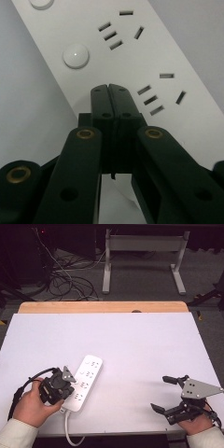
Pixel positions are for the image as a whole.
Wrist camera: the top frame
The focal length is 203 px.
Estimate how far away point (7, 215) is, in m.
0.046
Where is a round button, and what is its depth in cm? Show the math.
Location: (76, 55)
Endpoints: (67, 65), (85, 47)
Apparent size = √((85 - 67)² + (65 - 47)²) = 25 px
Physical size ≈ 1.4 cm
Depth = focal length · physical size / apparent size = 203 · 1.4 / 25 = 11.4 cm
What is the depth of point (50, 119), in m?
0.141
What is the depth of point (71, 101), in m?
0.111
